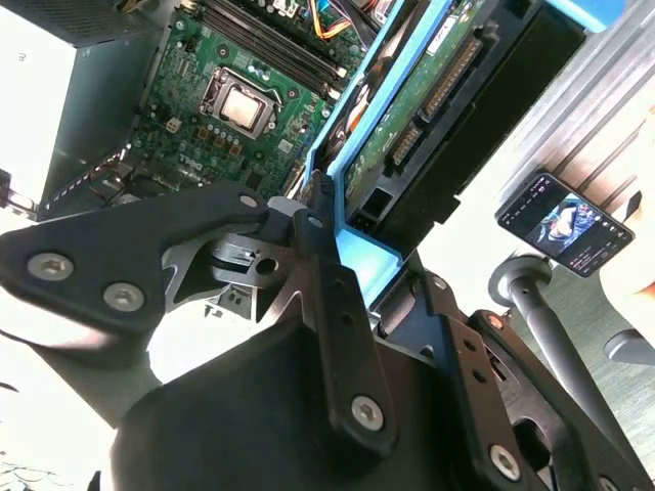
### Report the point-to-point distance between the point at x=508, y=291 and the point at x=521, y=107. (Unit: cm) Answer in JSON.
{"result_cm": 48.0}

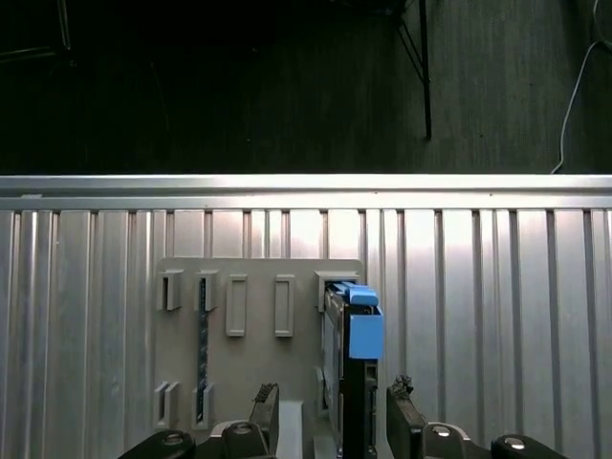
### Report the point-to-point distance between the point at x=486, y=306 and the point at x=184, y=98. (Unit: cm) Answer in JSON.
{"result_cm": 117.0}

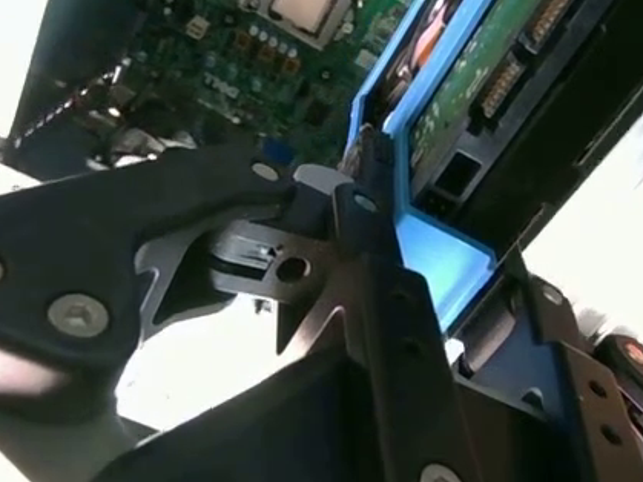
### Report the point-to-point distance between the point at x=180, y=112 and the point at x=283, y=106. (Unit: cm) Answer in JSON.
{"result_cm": 7.6}

